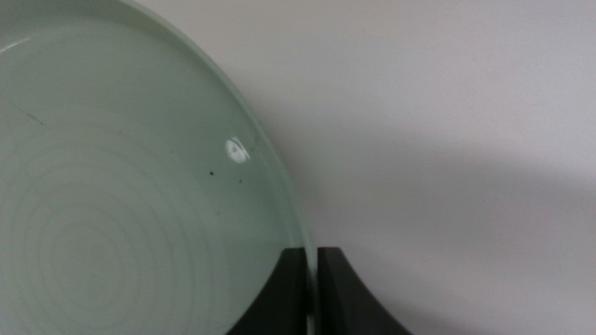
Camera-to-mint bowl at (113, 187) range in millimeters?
133 mm

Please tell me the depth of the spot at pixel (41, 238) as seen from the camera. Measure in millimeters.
140 mm

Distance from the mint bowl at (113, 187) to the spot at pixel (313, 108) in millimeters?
70 mm

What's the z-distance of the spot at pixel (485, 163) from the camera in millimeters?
134 mm

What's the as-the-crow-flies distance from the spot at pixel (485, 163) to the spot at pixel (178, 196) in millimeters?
97 mm

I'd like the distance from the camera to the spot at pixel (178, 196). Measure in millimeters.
129 mm

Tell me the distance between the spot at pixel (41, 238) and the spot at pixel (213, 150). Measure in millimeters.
68 mm

